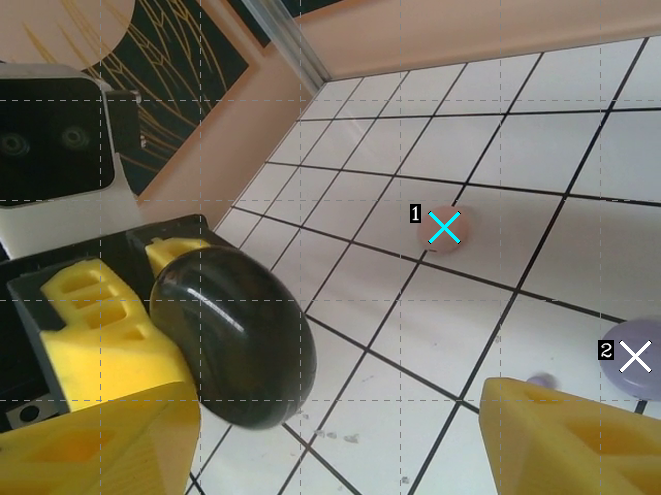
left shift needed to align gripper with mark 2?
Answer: no
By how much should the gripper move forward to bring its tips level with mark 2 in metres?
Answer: Estimated 0.123 m.
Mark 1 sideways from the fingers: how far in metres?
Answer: Close to 0.106 m to the right.
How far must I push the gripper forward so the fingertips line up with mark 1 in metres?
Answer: 0.292 m along the approach axis.
